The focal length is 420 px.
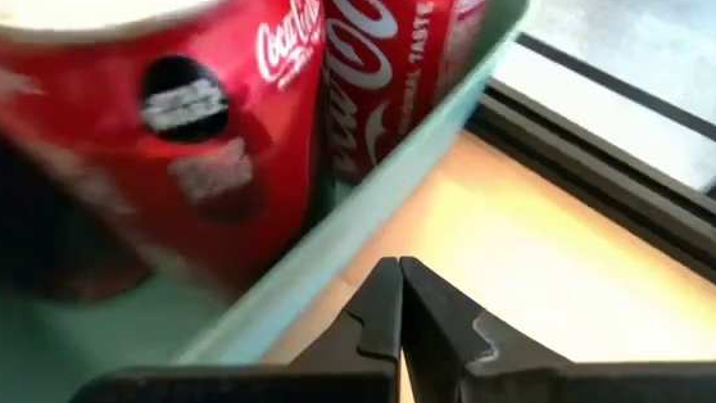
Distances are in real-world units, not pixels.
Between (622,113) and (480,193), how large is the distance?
145.0 centimetres

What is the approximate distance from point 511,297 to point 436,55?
97 millimetres

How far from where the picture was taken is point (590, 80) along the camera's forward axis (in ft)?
4.708

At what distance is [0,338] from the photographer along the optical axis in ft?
0.511

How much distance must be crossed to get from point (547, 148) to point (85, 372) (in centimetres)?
21.3

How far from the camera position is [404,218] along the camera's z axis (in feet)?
0.594

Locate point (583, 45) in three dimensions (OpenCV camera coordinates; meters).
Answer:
(0.851, -0.588, 1.560)

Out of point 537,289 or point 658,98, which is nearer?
point 537,289

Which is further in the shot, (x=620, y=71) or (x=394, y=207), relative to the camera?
(x=620, y=71)

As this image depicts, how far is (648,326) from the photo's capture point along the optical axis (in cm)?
15.8

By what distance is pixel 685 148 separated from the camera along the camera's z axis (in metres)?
1.272

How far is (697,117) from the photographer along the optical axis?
135.2 centimetres

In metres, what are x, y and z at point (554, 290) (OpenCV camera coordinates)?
(0.079, 0.036, 0.165)

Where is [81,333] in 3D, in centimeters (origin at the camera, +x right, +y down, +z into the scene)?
(-10.7, 5.1, 15.8)

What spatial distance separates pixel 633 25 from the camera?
1.634m

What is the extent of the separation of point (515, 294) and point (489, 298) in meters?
0.011

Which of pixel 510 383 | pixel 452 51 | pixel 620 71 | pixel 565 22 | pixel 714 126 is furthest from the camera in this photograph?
pixel 565 22

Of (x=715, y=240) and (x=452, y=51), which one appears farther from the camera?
(x=715, y=240)

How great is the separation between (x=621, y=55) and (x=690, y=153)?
47.8 cm

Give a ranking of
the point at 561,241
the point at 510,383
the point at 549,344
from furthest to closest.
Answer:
the point at 561,241 > the point at 549,344 > the point at 510,383

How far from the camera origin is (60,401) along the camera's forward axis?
0.481ft

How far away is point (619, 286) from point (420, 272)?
119 millimetres

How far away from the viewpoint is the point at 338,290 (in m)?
0.163
